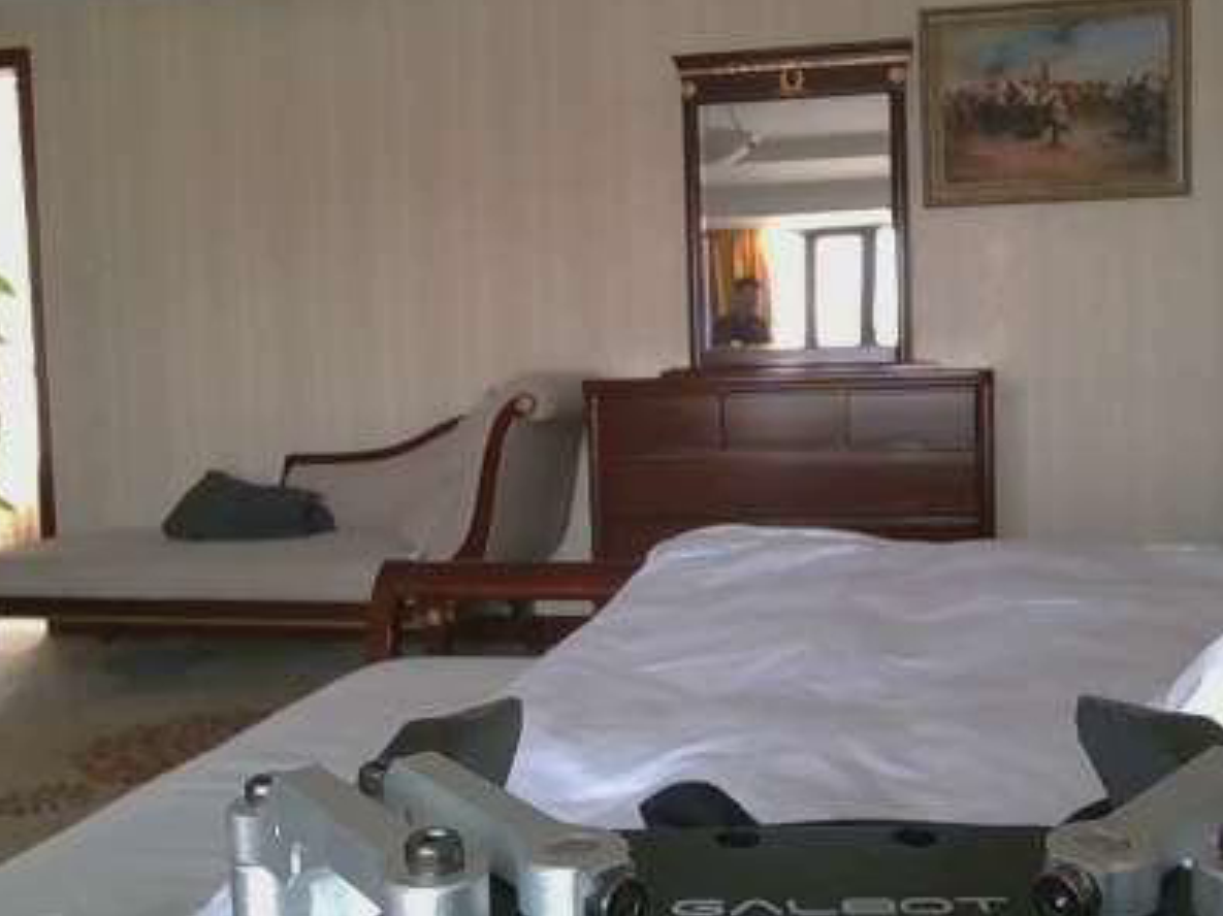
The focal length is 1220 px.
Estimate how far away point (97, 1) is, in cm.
399.8
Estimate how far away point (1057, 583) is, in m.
1.430
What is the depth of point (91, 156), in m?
4.032
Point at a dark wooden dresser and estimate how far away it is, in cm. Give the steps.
Position in the image: (877, 450)
Edges: (592, 468), (991, 450)
Apparent span = √((991 - 592)² + (468 - 450)²) = 399 px
Real span ≈ 108.4 cm
Depth = focal length · real span / apparent span = 1220 · 108.4 / 399 = 331.4 cm
